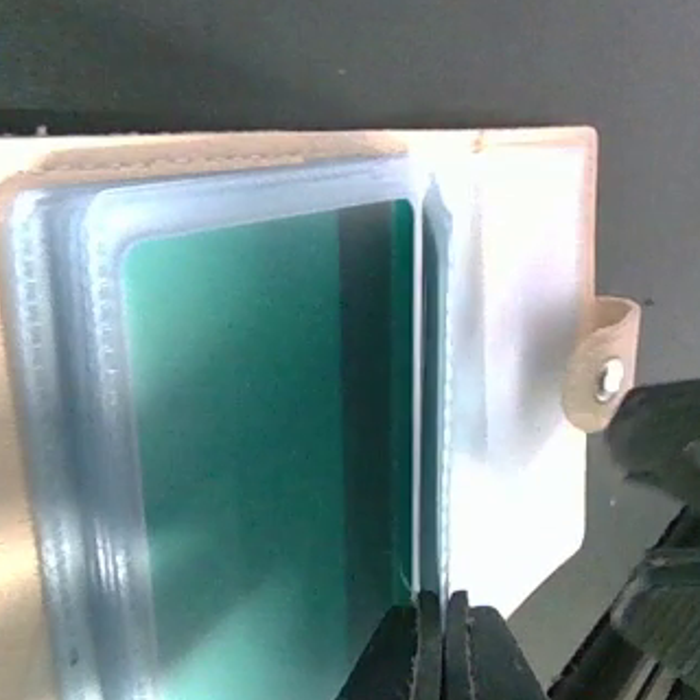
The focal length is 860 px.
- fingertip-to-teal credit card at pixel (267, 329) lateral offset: 2.3 cm left
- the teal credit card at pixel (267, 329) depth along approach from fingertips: 2.9 cm
